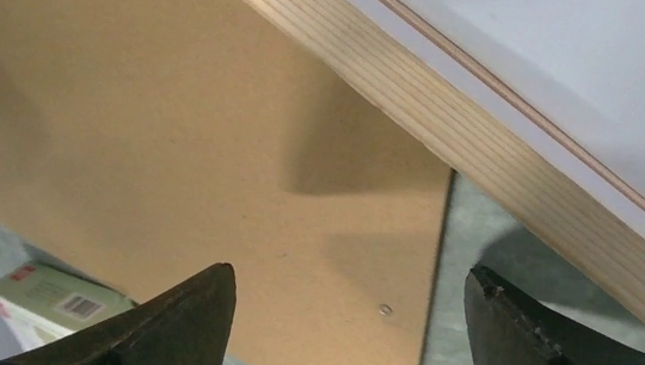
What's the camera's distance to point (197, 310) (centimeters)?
11.8 centimeters.
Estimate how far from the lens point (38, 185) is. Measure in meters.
0.287 meters.
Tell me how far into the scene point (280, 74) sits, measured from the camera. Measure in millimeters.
148 millimeters.
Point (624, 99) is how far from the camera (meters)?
0.096 meters.
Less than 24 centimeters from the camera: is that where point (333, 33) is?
Yes.
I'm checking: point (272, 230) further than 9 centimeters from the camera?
Yes.
